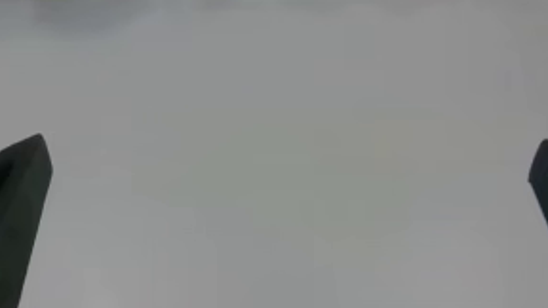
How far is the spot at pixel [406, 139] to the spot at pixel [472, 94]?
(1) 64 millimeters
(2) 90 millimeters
1
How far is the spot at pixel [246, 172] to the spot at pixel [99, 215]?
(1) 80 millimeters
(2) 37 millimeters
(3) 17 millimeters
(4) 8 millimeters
1
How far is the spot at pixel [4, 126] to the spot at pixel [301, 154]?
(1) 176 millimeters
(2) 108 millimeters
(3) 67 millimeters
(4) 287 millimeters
1
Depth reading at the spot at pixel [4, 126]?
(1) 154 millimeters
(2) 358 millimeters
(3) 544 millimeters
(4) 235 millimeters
2
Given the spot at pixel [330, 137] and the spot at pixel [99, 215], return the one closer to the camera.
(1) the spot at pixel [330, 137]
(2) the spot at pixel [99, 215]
2
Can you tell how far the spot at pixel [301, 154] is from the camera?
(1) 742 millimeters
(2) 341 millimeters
2
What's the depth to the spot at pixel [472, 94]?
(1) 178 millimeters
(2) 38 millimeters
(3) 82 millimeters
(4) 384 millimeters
4
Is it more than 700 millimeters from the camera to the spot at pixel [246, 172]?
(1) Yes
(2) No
2
